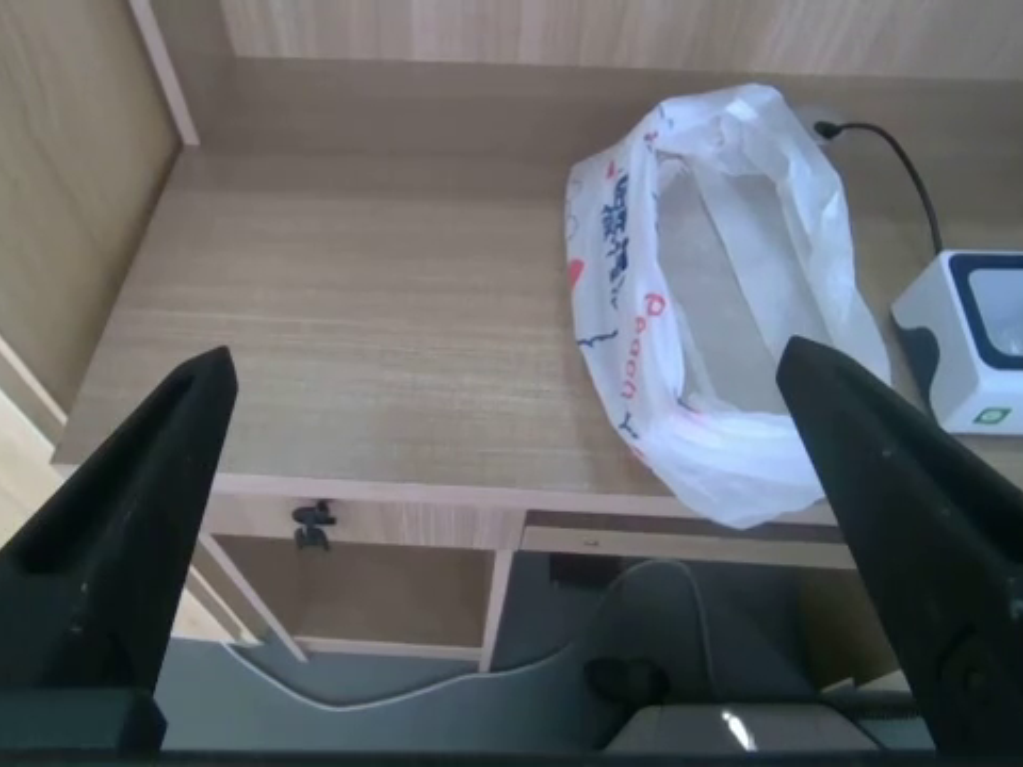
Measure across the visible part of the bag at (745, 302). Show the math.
Real span ≈ 19.8 cm
Edges: (582, 346), (854, 274)
Apparent span = √((854 − 582)² + (346 − 274)²) = 281 px
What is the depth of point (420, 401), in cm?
49.1
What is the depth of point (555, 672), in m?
1.07
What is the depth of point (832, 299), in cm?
46.8
